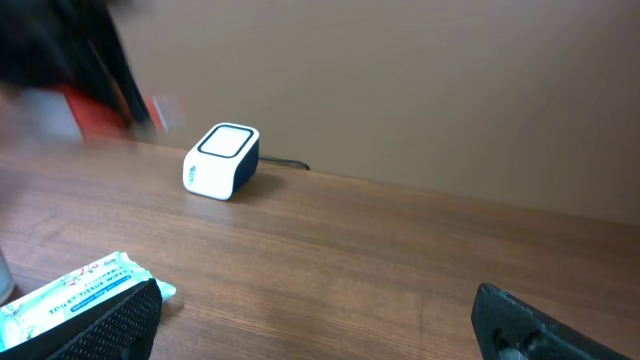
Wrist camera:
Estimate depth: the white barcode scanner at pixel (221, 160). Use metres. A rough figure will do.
0.49m.
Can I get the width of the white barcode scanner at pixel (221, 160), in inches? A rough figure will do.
4in.
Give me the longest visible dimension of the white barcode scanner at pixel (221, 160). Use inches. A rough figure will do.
6in.
